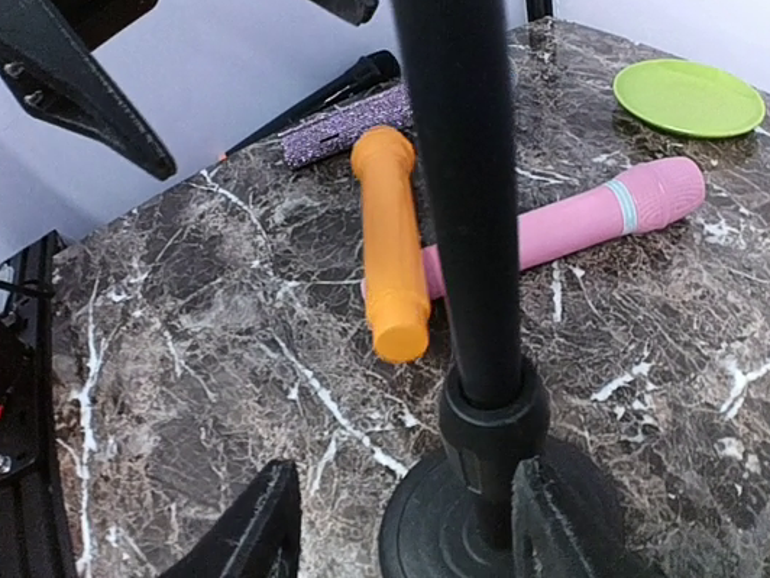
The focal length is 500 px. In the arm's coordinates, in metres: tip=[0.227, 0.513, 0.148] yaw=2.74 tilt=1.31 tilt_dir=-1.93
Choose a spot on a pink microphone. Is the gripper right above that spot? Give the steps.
Pink microphone: pixel (652, 194)
Going straight down, the gripper lands: below the picture
Offset right in the picture ≈ 0.140 m
Offset up in the picture ≈ 0.192 m
Picture right, in the arm's axes = (cos(yaw), sin(yaw)) = (cos(2.74), sin(2.74)) = (-0.920, 0.391)
Picture up, in the arm's axes = (-sin(yaw), cos(yaw)) = (-0.391, -0.920)
Move = offset right × picture right + offset up × picture up = 0.140 × (-0.920, 0.391) + 0.192 × (-0.391, -0.920) = (-0.204, -0.122) m
Target = tip + move = (0.227, 0.513) + (-0.204, -0.122) = (0.023, 0.391) m
Length of the move = √((-0.204)² + (-0.122)²) = 0.238 m
Lined up (within 0.02 m)? 0.238 ≥ 0.02, so no
